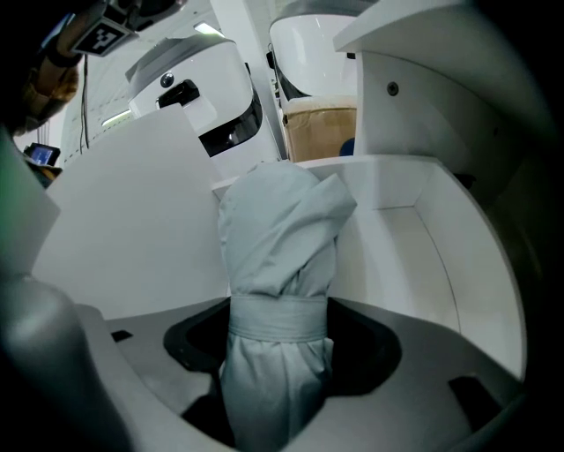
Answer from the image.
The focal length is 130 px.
Locate the folded pale grey-blue umbrella and estimate the distance from the camera (centimetres).
(282, 256), 8.4 centimetres
Compute the norm of the vector from the point at (321, 321) to the point at (292, 178).
The point at (292, 178) lies at a distance from the point at (321, 321) of about 10.7 centimetres.
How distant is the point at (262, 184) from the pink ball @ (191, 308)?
I can't tell, because I don't see any pink ball.
